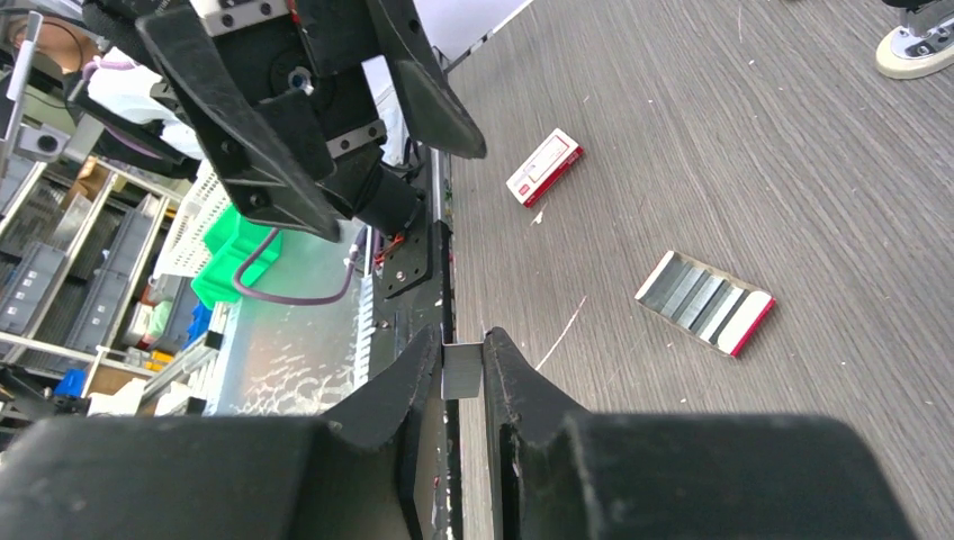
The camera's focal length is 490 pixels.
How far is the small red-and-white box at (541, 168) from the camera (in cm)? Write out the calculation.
True size ≈ 6.8 cm
Edges: (515, 197), (571, 138)
Size in pixels = √((571 − 515)² + (197 − 138)²) = 81 px
Depth = focal length × true size / size in pixels = 490 × 6.8 / 81 = 41.1 cm
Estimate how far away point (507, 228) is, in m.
0.439
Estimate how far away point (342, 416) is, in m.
0.077
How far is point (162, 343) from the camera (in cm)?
336.0
